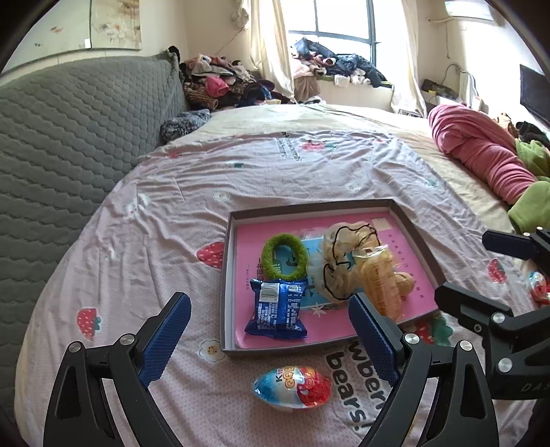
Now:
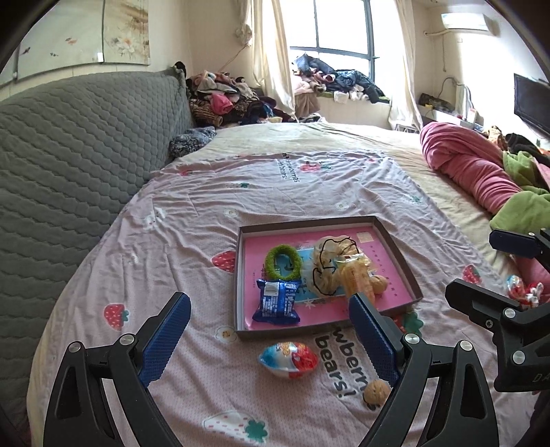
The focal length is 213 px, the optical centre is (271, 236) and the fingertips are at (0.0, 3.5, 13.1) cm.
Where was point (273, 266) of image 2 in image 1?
[271, 261]
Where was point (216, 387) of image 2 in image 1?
[200, 418]
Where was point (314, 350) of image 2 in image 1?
[325, 372]
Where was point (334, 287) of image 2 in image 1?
[351, 289]
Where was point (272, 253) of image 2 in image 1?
[270, 244]
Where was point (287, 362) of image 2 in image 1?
[291, 397]
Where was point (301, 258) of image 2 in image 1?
[307, 251]
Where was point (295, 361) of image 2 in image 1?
[301, 395]
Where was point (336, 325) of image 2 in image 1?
[353, 339]
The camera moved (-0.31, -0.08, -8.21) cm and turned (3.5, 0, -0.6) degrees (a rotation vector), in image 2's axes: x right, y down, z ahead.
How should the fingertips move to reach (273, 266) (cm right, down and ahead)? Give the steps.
Same point in image 1: (271, 261)
Lens distortion: small
Corrected for the turn = (271, 261) rotated by (-3.5, 0, 0.6) degrees = (271, 274)
Disparity in y = 274 - 266 = 8 px, too small to triangulate
Estimated depth ≈ 36.9 cm
Right of the camera ≈ 0.2 cm
Down from the camera ≈ 5.3 cm
From the fingertips = (right, down, depth) - fingertips = (0.2, 5.3, 36.9) - (0.0, 3.5, 13.1) = (0.2, 1.8, 23.8) cm
Is that point where the fingertips would close? no
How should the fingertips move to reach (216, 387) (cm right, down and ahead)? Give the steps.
Same point in image 1: (200, 418)
Lens distortion: too large to triangulate
Estimated depth ≈ 22.2 cm
Right of the camera ≈ -7.4 cm
Down from the camera ≈ 20.0 cm
From the fingertips = (right, down, depth) - fingertips = (-7.4, 20.0, 22.2) - (0.0, 3.5, 13.1) = (-7.4, 16.5, 9.1) cm
Is that point where the fingertips would close? no
